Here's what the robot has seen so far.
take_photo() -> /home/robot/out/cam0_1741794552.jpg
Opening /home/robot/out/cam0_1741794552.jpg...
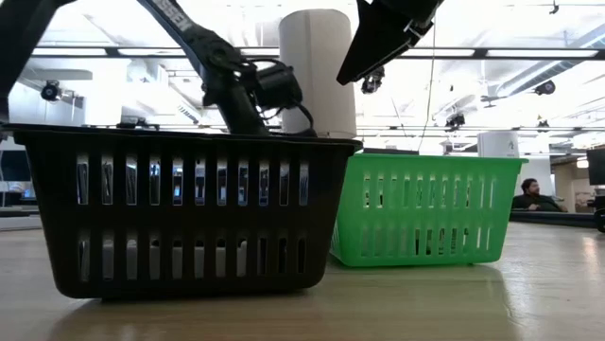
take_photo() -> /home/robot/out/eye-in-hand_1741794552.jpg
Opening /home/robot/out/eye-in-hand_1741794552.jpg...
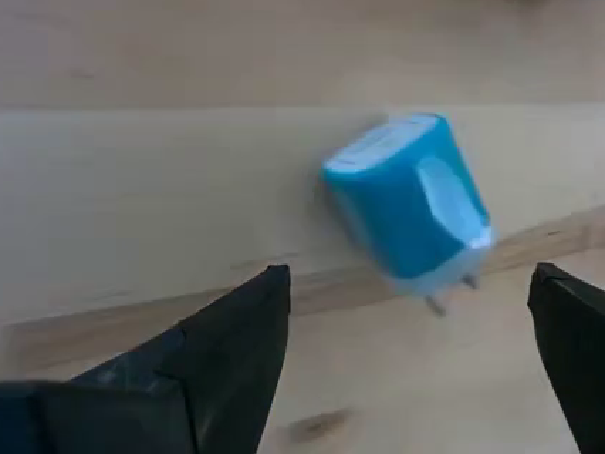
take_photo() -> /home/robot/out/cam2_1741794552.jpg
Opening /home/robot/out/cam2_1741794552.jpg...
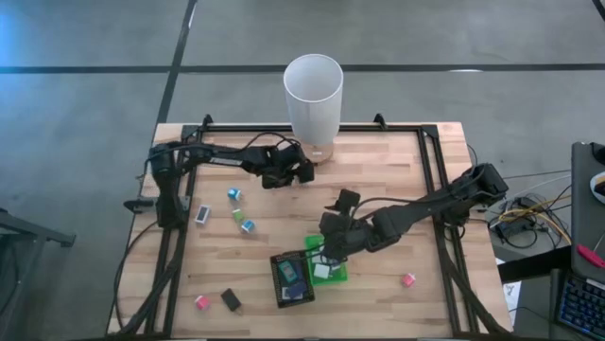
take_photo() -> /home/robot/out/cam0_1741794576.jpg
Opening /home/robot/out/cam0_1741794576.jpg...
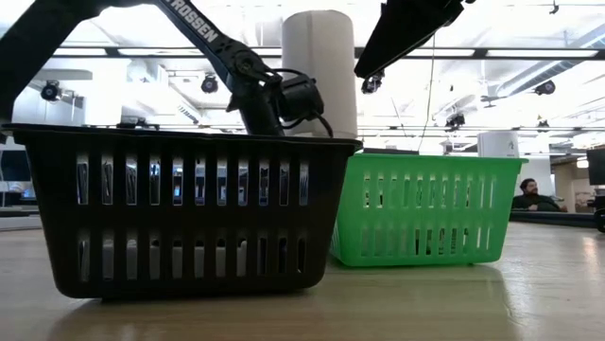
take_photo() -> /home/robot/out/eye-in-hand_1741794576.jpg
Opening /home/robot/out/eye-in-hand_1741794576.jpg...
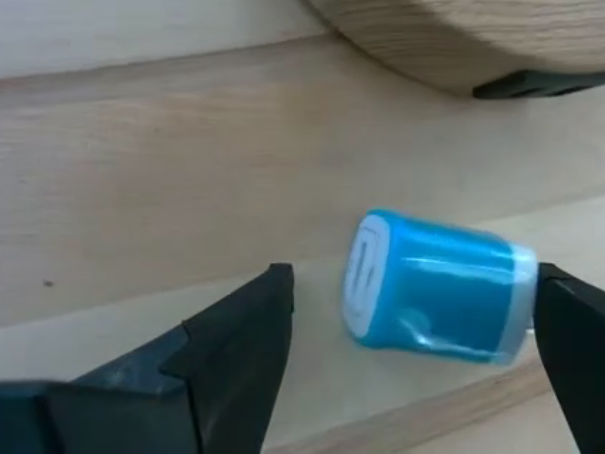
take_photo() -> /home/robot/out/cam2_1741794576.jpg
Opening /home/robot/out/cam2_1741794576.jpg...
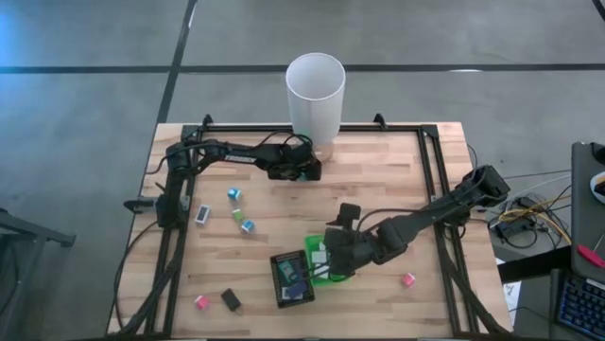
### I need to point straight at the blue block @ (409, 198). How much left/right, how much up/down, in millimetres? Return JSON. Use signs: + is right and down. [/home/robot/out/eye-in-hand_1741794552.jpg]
{"right_mm": -2, "down_mm": -24}

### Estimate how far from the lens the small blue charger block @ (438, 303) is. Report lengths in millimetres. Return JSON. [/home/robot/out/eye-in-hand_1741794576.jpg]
{"result_mm": 88}

